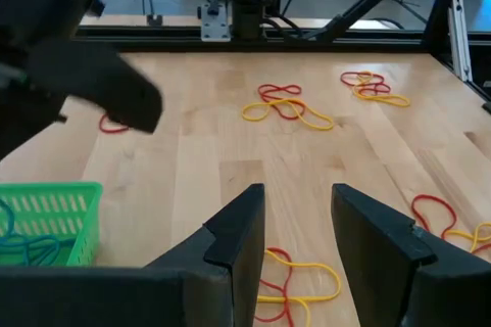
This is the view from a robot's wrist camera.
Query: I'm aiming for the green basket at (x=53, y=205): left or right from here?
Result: left
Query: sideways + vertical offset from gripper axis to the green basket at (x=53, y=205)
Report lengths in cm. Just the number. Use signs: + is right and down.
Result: [-18.3, 7.8]
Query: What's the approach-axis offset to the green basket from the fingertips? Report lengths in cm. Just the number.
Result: 13.2
